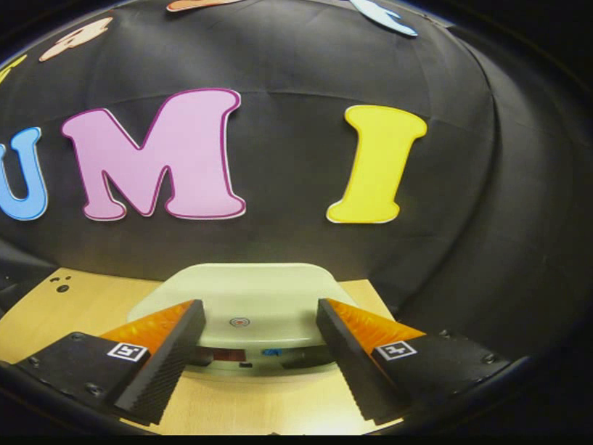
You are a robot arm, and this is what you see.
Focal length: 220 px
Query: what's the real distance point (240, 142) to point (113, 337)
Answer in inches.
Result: about 14 in
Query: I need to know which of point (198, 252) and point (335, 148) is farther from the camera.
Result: point (198, 252)
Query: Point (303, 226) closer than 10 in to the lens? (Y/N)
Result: N
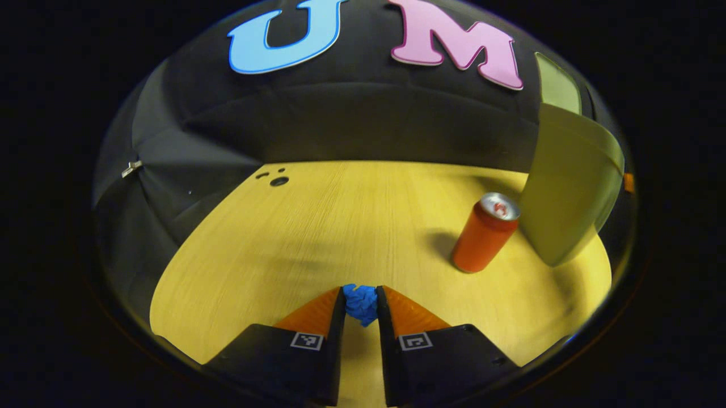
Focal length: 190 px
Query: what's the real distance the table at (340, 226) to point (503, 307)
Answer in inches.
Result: about 12 in
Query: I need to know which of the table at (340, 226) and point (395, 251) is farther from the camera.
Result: the table at (340, 226)
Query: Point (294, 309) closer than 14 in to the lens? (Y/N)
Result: Y
